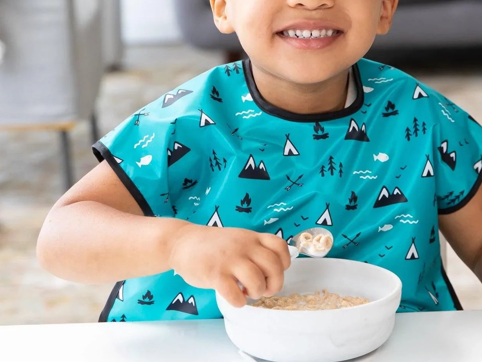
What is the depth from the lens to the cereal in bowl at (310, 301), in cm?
68.3
